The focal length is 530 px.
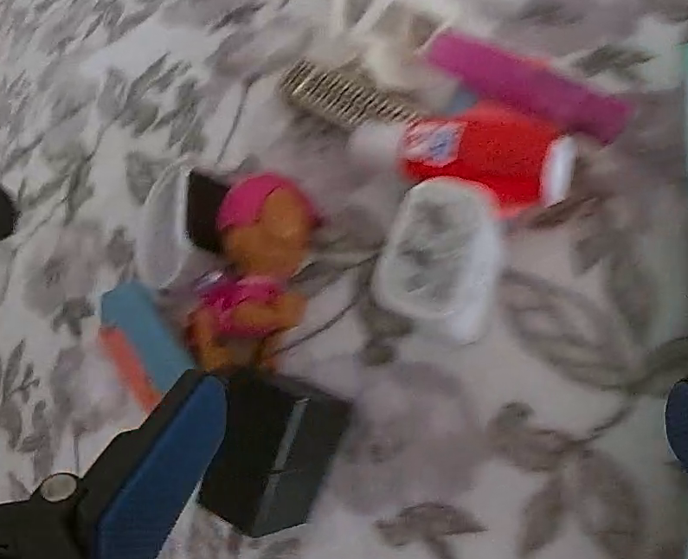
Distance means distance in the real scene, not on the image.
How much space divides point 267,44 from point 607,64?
0.18 m

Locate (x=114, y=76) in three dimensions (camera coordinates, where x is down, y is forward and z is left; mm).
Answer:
(-129, 318, 160)

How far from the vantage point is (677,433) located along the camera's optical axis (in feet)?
0.30

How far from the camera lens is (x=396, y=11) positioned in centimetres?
21.3

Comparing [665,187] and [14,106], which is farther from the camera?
[14,106]

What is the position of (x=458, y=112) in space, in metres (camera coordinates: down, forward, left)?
(-0.064, 0.194, -0.043)

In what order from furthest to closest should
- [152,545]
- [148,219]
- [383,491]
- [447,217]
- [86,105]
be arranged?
[86,105], [148,219], [383,491], [447,217], [152,545]

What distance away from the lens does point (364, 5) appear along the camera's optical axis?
196 mm

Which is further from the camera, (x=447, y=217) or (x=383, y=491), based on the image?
(x=383, y=491)

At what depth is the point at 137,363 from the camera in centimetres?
20.1

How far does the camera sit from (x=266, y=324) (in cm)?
18.7

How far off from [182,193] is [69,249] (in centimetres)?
11.7

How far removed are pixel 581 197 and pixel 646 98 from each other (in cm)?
5.4

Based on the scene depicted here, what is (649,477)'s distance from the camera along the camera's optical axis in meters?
0.14

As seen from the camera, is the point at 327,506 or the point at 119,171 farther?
the point at 119,171

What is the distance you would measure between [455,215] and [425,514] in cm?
10.1

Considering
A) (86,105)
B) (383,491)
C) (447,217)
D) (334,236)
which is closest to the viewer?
(447,217)

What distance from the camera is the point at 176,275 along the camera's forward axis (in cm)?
21.4

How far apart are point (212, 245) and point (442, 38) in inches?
4.89

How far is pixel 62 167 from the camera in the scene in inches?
12.26

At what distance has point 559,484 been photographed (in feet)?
0.51

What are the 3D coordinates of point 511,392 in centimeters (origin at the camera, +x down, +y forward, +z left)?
(3.9, 17.1, -5.5)

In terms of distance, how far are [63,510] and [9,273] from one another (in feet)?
0.97
